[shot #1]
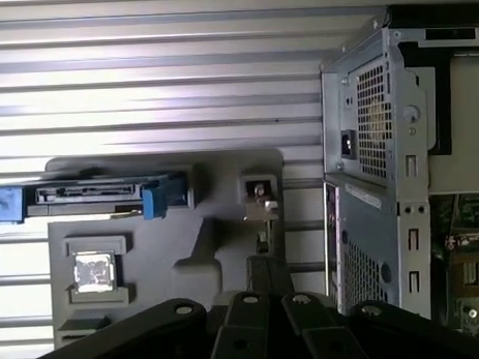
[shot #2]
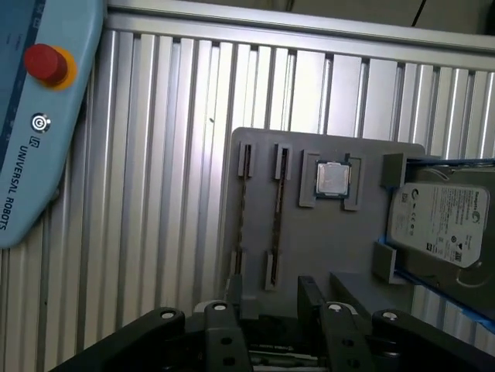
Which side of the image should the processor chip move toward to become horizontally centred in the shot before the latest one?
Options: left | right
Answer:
right
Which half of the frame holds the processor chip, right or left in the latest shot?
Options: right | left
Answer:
right
